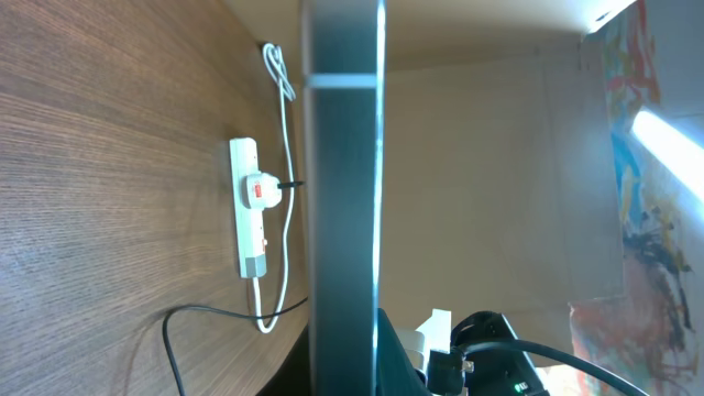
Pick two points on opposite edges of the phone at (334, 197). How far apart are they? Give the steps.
True span ~ 1.1 cm
Opposite edges: (308, 197), (381, 197)
Span in the image = 381 - 308 = 73 px
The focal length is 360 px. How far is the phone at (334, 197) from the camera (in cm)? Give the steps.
Distance = focal length * true span / span in the image = 360 * 1.1 / 73 = 5.4 cm
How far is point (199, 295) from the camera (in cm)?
39.3
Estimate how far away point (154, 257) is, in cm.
32.2
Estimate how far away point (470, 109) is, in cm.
87.7
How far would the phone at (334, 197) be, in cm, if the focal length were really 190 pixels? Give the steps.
Distance = focal length * true span / span in the image = 190 * 1.1 / 73 = 2.9 cm
